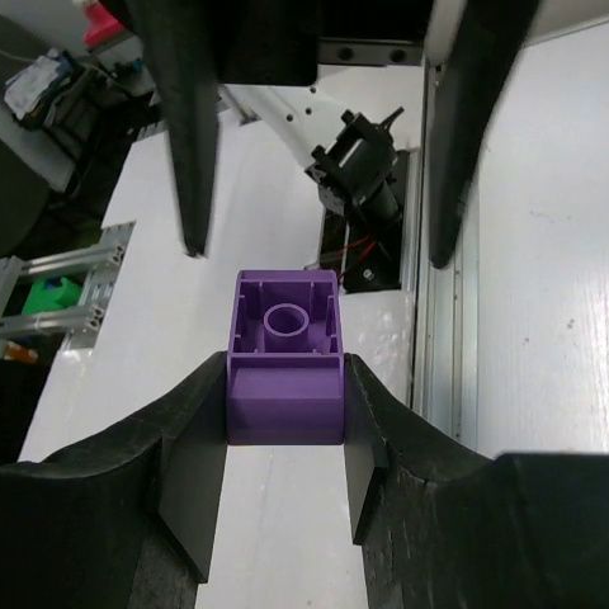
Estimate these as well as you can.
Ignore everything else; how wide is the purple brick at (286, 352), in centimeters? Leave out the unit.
3.1
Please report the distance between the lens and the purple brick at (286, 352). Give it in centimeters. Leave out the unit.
14.5
